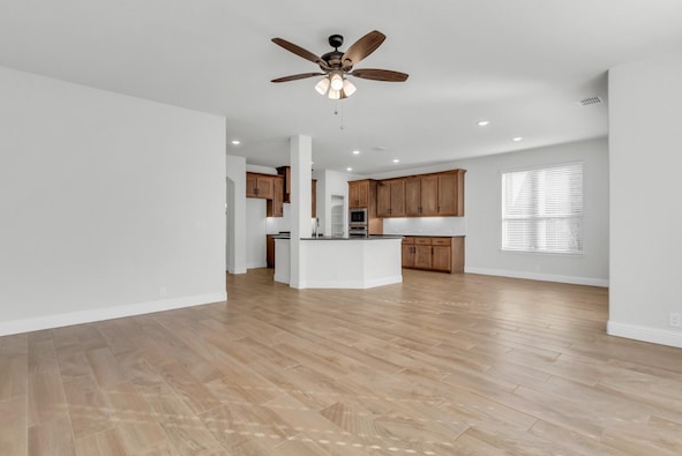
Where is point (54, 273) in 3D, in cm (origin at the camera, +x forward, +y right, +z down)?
(372, -318, 50)

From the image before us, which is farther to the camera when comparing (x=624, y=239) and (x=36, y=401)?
(x=624, y=239)

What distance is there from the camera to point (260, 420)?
77.9 inches

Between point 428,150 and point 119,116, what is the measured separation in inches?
228

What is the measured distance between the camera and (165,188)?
4.51m

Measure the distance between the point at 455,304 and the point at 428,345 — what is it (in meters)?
1.92

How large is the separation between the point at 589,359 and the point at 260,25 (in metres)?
3.96

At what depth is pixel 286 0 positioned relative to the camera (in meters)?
2.45

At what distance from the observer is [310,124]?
18.2ft

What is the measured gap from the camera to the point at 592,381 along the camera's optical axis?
2.50 metres

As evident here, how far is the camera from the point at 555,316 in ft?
14.1

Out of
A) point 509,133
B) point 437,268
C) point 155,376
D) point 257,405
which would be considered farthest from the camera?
point 437,268

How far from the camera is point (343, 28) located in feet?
9.13

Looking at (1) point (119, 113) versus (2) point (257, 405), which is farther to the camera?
(1) point (119, 113)

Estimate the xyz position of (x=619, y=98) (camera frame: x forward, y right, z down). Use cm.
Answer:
(353, 292, -136)

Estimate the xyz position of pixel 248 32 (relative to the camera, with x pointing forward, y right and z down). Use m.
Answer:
(2.86, -0.79, -1.67)

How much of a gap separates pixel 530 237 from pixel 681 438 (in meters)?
6.24

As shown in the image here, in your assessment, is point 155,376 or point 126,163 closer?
point 155,376

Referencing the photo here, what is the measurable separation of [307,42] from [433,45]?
1159mm

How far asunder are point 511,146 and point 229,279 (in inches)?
260

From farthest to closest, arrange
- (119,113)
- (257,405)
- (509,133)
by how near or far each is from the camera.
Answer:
(509,133) > (119,113) > (257,405)

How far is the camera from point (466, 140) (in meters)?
6.55

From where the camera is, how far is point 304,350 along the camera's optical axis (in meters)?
3.10
